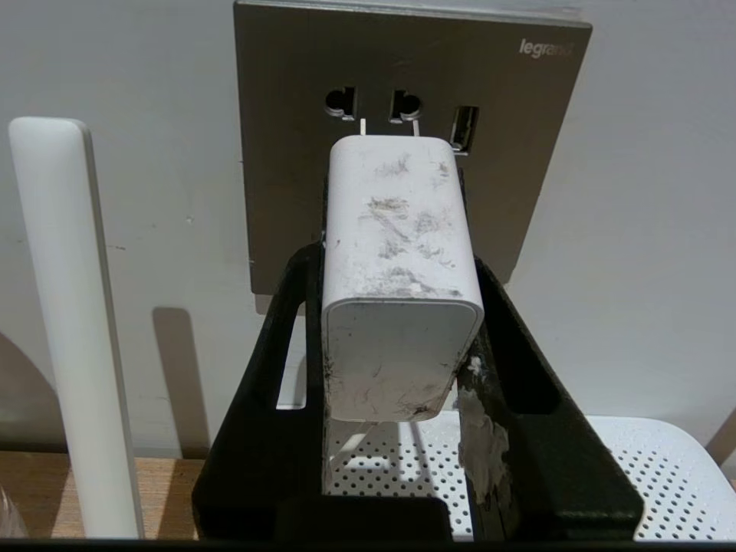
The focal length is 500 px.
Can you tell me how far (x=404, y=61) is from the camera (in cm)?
12.2

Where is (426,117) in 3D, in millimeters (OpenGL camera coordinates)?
(15, 41, -131)

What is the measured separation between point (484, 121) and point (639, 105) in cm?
4.6

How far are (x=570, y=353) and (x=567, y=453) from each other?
14.1 centimetres

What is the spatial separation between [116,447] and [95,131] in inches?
3.47

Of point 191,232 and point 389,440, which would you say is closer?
point 191,232

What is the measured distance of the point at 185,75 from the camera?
0.430ft

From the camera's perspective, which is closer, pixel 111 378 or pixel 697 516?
pixel 111 378

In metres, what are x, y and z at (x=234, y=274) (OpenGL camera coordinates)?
(-0.046, 0.000, -0.170)

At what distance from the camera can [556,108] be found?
131 mm

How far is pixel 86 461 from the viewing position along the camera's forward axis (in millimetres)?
112

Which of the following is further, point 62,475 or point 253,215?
point 62,475

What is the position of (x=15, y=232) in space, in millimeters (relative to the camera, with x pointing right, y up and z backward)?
(-116, 14, -157)

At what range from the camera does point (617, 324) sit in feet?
0.621

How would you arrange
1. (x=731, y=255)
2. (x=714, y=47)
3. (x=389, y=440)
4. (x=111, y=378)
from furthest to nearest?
(x=389, y=440), (x=731, y=255), (x=714, y=47), (x=111, y=378)

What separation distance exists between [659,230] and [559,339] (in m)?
0.053

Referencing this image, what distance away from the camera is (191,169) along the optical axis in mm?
147

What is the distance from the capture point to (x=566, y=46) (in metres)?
0.122

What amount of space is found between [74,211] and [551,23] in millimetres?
114

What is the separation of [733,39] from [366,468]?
0.180 metres

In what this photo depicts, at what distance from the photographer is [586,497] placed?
61 mm

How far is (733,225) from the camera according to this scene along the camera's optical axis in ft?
0.541

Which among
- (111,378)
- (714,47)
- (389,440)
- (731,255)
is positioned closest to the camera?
(111,378)
